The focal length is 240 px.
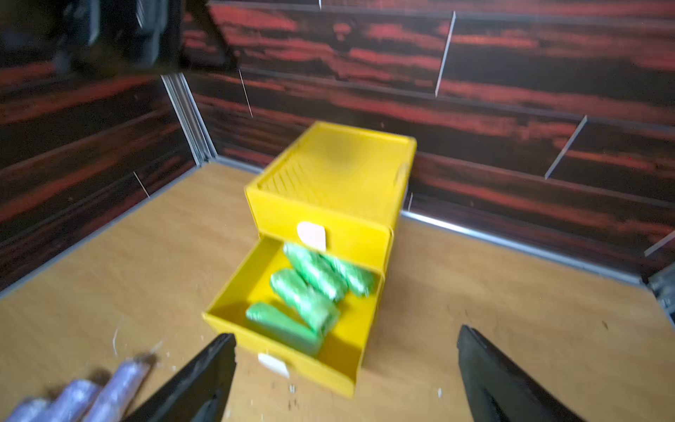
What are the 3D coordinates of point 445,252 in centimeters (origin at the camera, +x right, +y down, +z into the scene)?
(22.4, 8.7, 50.8)

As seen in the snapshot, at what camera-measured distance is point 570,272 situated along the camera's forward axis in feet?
1.562

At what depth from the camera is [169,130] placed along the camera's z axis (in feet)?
2.166

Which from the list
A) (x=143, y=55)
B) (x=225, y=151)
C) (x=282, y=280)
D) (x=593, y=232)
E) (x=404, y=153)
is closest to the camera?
(x=143, y=55)

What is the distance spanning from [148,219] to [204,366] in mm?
640

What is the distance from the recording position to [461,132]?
44.8cm

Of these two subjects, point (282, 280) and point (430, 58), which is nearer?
point (282, 280)

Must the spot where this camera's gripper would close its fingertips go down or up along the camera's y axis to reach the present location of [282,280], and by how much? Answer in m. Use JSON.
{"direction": "down", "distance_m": 0.041}

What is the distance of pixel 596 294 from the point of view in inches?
17.39

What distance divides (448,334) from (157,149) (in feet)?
2.651

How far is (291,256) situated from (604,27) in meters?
0.506

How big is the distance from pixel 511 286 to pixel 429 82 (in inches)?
15.27

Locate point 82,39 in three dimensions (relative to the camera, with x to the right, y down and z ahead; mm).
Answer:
(-157, -95, 143)

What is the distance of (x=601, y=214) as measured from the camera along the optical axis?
1.446 feet

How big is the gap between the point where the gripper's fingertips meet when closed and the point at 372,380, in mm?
310

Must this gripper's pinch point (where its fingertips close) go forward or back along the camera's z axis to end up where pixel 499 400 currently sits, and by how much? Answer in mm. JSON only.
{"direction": "back", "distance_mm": 22}

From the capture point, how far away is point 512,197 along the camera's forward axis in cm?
48.6

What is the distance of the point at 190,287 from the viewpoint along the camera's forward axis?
1.455 feet

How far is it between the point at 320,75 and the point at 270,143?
25.5cm

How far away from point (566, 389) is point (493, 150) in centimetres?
36.3

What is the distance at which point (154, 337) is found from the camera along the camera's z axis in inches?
15.02

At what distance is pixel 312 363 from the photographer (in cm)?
23.2

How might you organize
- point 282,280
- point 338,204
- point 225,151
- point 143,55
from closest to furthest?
point 143,55 < point 338,204 < point 282,280 < point 225,151

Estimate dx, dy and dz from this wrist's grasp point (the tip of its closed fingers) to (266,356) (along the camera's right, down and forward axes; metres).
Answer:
(-0.084, 0.101, 0.165)

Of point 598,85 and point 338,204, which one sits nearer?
point 338,204

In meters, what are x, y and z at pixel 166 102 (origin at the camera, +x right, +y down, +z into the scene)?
(-0.473, -0.269, 0.636)
